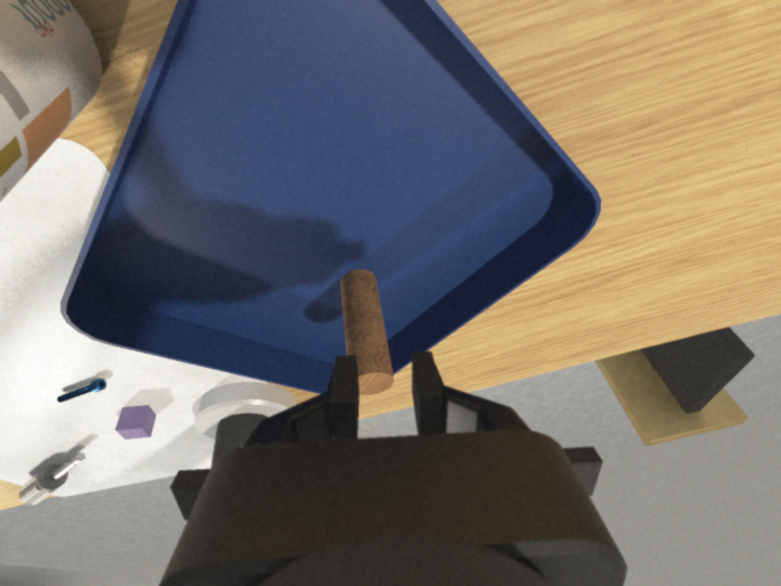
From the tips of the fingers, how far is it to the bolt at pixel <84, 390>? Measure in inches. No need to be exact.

Looks like 11 inches.

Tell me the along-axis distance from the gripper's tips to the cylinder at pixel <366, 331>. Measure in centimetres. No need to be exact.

7 centimetres or so.

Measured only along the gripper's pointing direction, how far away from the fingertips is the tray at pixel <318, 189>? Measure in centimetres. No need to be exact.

9 centimetres ahead.

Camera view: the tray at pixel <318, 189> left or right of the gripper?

Pretty sure it's left.

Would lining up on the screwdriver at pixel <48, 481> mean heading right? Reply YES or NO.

NO

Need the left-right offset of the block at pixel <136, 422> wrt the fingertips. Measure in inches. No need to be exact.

8 inches to the left, approximately.

